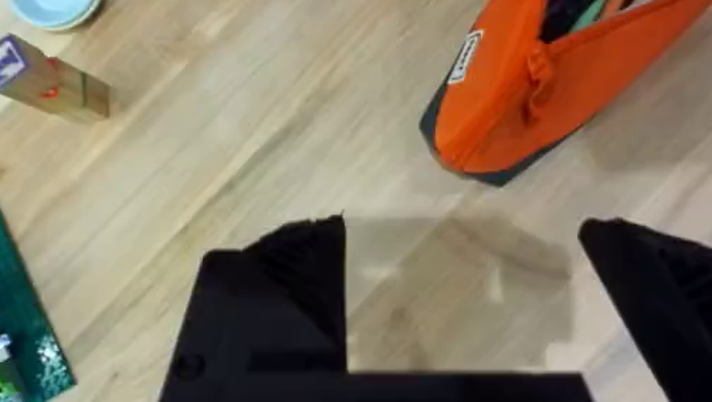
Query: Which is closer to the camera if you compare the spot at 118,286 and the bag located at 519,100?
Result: the bag located at 519,100
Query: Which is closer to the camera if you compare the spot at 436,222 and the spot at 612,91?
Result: the spot at 612,91
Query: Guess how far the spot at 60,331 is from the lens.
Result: 39.7 centimeters
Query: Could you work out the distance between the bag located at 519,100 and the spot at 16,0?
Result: 39.9 centimeters
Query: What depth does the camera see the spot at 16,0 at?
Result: 40.9 centimeters
